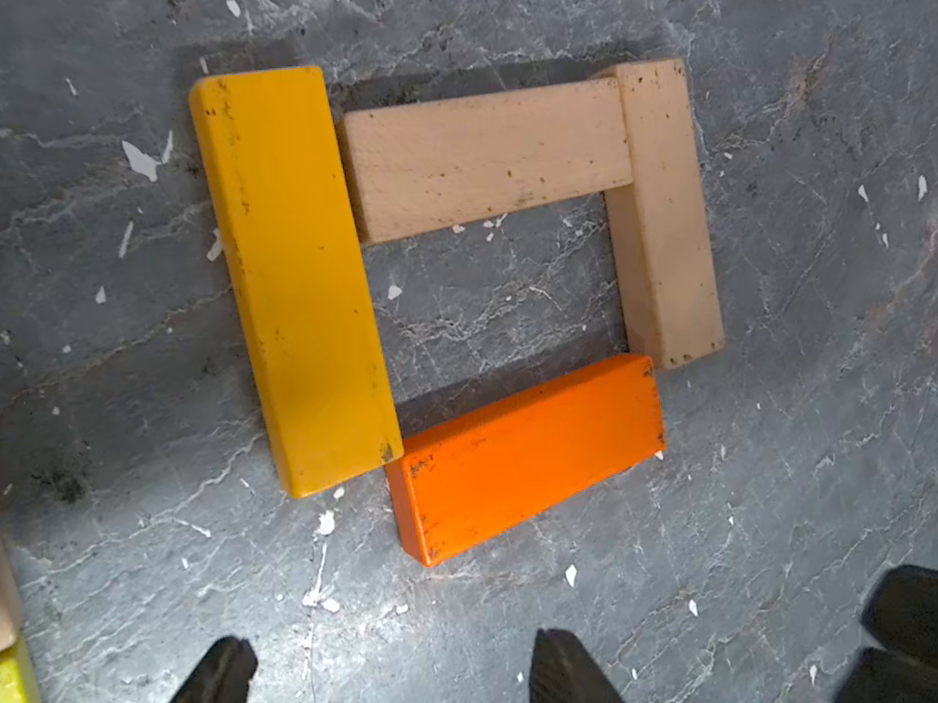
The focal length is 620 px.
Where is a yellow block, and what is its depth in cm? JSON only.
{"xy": [261, 115], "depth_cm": 13.8}
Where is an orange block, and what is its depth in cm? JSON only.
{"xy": [516, 457], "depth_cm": 17.0}
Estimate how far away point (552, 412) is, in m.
0.175
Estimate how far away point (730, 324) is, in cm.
22.8
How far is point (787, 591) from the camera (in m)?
0.243
